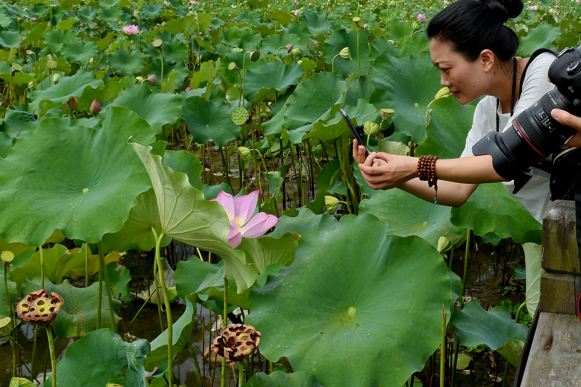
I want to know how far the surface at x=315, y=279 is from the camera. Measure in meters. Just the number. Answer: 1.68
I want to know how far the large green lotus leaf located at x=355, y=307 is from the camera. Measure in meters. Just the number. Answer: 1.71
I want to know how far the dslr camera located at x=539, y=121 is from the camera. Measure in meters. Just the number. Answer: 1.38
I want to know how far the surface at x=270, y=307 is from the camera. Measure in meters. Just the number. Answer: 1.64
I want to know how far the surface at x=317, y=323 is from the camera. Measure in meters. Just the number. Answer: 1.66
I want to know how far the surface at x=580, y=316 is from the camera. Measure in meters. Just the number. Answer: 1.41
